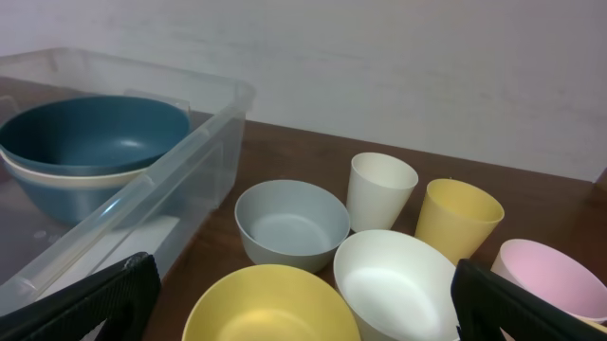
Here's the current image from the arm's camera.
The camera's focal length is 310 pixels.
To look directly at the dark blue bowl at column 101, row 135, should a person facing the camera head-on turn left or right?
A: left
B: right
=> B
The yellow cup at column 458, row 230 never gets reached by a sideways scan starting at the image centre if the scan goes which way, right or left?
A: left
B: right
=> A
